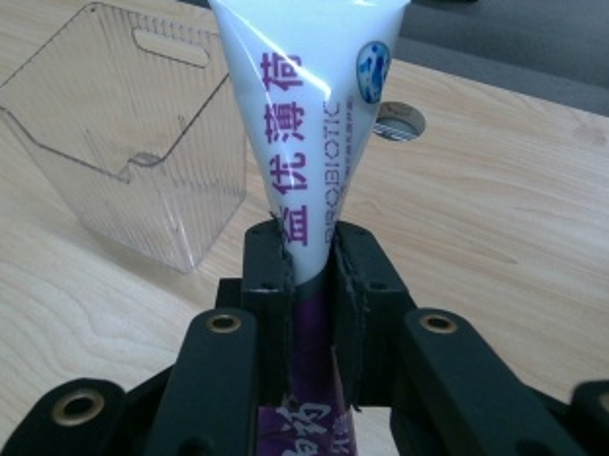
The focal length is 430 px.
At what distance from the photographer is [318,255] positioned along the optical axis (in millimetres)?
90

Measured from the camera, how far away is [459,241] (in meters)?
0.298

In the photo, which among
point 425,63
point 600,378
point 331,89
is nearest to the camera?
point 331,89

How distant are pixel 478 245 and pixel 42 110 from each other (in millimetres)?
288

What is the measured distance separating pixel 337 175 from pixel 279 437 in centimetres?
6.3

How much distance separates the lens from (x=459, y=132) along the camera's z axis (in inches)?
14.23

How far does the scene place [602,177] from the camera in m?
0.339

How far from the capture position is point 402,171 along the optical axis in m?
0.333

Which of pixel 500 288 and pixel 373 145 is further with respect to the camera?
pixel 373 145

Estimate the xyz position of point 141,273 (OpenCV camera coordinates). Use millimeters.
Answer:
(-107, 29, 270)

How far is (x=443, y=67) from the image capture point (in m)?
1.388

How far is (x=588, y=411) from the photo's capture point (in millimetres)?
57

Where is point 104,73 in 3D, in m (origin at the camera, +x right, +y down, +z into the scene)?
(-0.130, -0.101, 0.267)

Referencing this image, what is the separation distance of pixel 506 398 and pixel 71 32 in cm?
27.5

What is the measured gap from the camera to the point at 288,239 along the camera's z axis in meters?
0.088

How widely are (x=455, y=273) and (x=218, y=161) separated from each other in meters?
0.167

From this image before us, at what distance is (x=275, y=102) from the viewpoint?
0.076 m

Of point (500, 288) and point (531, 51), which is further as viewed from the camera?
point (531, 51)

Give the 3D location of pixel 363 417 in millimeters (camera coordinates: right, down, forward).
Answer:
(31, 100, 228)

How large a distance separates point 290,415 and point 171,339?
167 millimetres

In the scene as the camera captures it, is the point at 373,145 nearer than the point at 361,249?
No

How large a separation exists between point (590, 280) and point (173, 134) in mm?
297

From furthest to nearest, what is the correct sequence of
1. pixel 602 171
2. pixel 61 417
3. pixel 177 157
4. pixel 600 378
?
pixel 602 171, pixel 600 378, pixel 177 157, pixel 61 417
